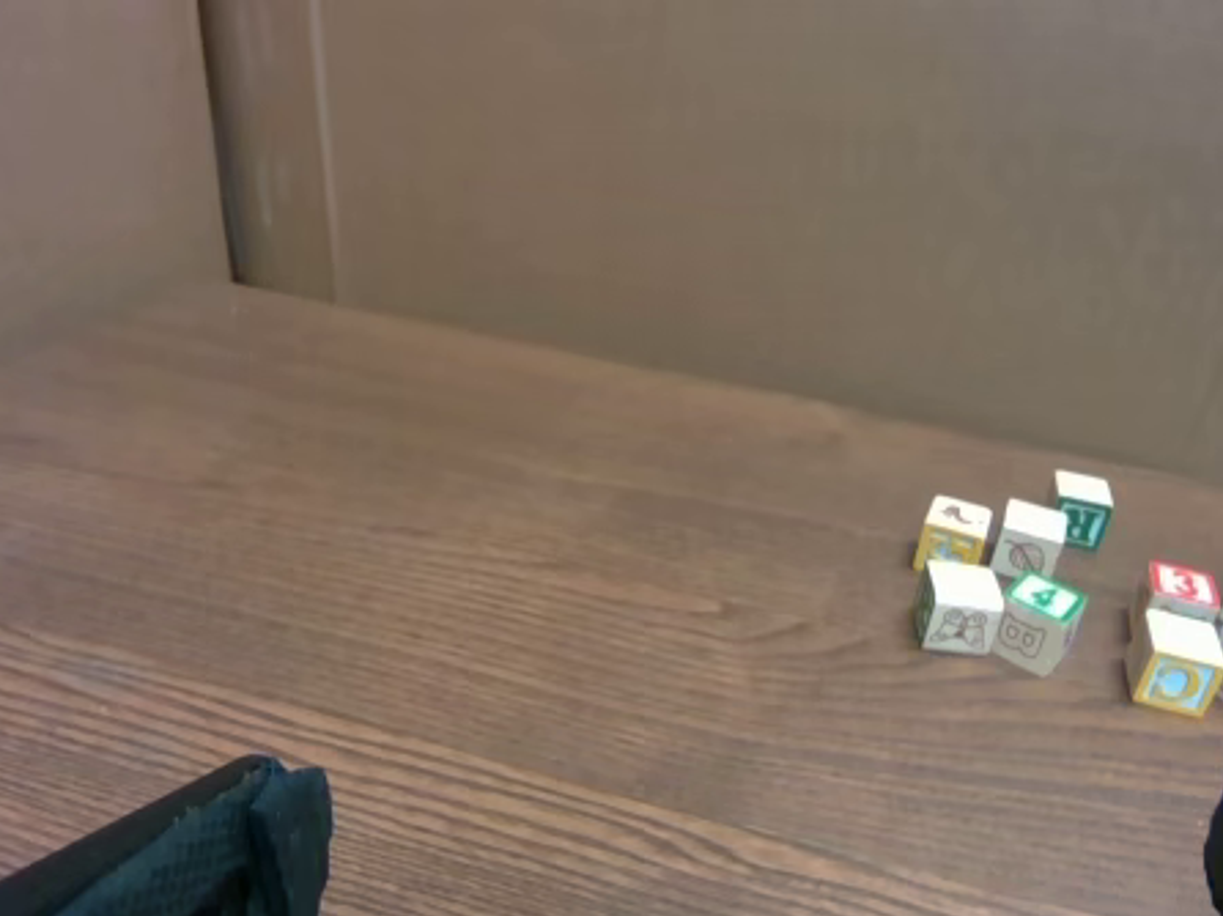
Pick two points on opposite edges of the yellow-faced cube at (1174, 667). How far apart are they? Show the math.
True size ≈ 4.1 cm
Edges: (1165, 707), (1187, 617)
Apparent size = sqrt((1187 - 1165)^2 + (707 - 617)^2) = 93 px
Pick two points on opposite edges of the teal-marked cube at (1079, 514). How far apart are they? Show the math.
True size ≈ 3.8 cm
Edges: (1072, 543), (1089, 476)
Apparent size = sqrt((1089 - 1072)^2 + (543 - 476)^2) = 69 px
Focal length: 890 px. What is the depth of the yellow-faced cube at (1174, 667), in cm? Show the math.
Distance = focal length * true size / apparent size = 890 * 4.1 / 93 = 39.2 cm
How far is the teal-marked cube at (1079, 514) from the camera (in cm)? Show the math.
Distance = focal length * true size / apparent size = 890 * 3.8 / 69 = 49.0 cm
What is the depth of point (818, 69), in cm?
56.0
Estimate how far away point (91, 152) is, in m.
0.607
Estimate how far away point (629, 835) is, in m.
0.294
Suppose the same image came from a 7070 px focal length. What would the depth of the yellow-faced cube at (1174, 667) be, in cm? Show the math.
Distance = focal length * true size / apparent size = 7070 * 4.1 / 93 = 311.7 cm
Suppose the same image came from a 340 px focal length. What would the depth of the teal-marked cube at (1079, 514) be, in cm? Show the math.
Distance = focal length * true size / apparent size = 340 * 3.8 / 69 = 18.7 cm
